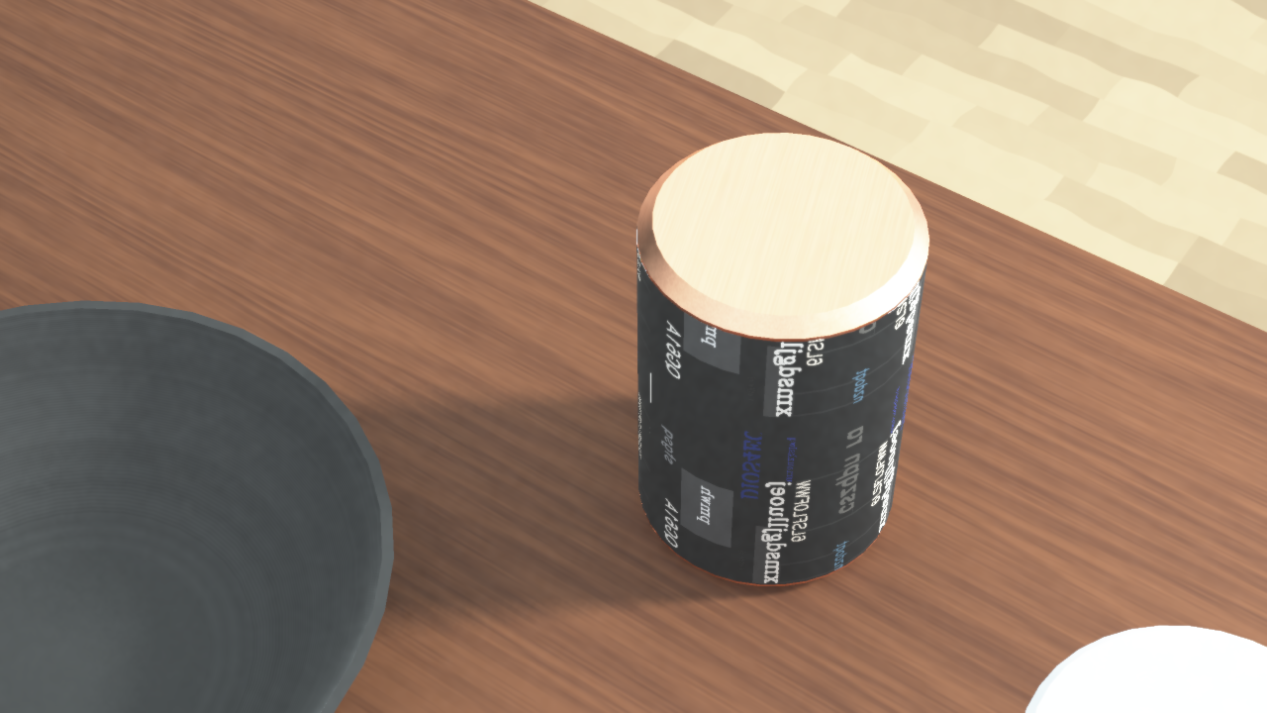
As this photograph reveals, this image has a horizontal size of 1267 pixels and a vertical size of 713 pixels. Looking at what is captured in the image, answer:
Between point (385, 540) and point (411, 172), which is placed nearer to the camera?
point (385, 540)

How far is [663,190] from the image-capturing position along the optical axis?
51.1cm

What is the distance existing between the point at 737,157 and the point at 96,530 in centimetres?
21.3

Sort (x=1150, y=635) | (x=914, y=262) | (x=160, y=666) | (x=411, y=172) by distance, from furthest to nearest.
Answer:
(x=411, y=172) > (x=160, y=666) > (x=914, y=262) > (x=1150, y=635)

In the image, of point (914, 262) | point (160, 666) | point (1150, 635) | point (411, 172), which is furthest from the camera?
point (411, 172)

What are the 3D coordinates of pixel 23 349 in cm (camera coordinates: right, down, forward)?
(-17.4, -0.2, 57.1)

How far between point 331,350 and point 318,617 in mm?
116

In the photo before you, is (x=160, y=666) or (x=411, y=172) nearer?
(x=160, y=666)

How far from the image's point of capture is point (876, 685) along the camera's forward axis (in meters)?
0.540

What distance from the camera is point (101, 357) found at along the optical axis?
22.59 inches

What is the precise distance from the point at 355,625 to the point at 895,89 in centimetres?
140.5

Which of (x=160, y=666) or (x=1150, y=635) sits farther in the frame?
(x=160, y=666)

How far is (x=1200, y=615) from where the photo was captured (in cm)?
55.5

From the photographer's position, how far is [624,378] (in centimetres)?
61.5

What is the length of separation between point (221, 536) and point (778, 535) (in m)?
0.158

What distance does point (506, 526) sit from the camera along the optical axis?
577mm

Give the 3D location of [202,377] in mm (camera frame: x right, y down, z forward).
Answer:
(-123, 6, 570)

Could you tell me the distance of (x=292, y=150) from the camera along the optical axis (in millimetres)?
686

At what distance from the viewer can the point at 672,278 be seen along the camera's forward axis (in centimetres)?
49.1

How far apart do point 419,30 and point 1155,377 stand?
11.54 inches

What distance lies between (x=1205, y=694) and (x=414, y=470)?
0.269 m

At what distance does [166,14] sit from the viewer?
28.98 inches

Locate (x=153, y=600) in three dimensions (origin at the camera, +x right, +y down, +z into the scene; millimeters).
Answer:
(-133, 68, 556)
